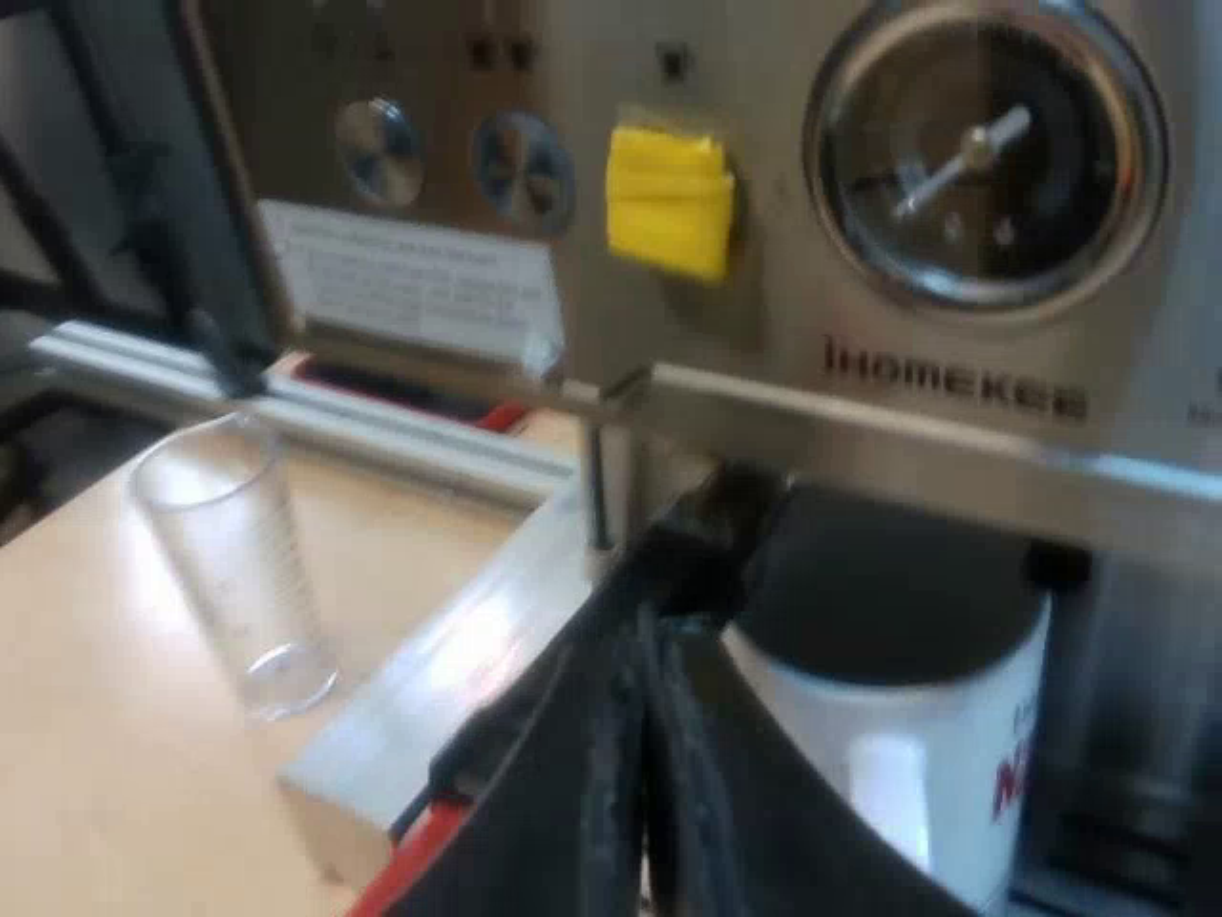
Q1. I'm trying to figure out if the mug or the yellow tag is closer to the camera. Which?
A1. the yellow tag

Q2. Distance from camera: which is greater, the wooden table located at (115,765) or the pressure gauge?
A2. the wooden table

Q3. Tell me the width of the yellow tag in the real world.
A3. 0.021 meters

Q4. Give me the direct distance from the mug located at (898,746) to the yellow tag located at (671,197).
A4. 0.140 meters

